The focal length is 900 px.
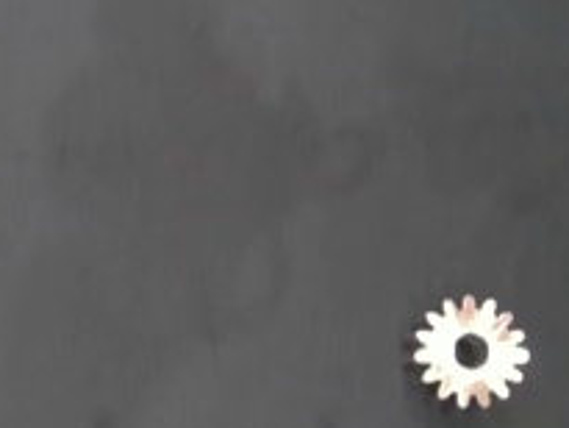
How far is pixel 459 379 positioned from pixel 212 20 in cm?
21.7

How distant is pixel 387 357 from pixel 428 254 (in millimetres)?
55

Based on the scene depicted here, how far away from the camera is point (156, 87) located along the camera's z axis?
0.459 metres

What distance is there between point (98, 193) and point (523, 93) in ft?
0.722

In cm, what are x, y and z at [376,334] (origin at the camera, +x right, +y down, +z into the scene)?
(4.3, 5.8, 44.0)

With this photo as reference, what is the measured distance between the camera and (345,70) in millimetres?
470

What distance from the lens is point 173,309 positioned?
434 millimetres

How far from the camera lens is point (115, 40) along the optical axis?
1.518 feet

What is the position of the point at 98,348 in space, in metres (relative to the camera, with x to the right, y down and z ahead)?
(-0.091, 0.065, 0.427)

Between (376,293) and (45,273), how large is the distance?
162 millimetres

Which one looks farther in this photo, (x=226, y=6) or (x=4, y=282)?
(x=226, y=6)

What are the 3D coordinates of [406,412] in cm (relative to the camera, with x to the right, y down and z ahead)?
(5.7, 9.4, 43.2)

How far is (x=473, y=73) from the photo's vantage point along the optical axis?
0.474 m

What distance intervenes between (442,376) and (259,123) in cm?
15.2

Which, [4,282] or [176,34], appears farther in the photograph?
[176,34]

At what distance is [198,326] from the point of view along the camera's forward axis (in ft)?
1.423

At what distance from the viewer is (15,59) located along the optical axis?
456 millimetres

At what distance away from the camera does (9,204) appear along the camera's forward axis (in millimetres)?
439

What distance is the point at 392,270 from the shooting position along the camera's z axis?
44.8 centimetres

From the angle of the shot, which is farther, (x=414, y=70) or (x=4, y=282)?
(x=414, y=70)
